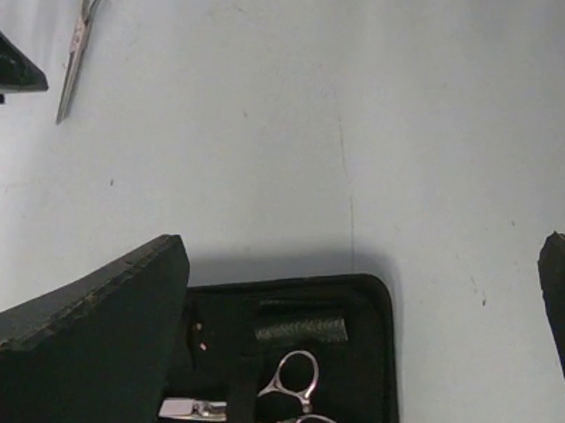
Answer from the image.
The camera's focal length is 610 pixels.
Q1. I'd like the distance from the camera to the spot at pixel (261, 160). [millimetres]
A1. ~389 mm

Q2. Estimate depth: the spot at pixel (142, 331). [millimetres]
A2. ~126 mm

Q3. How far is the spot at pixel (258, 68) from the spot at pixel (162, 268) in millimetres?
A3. ~294 mm

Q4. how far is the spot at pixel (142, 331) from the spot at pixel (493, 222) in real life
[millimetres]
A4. ~226 mm

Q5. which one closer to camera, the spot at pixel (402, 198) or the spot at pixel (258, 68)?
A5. the spot at pixel (402, 198)

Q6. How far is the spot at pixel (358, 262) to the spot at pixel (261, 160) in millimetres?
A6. ~97 mm

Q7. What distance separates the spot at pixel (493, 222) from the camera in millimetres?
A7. ~305 mm

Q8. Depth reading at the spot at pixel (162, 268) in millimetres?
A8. ~136 mm

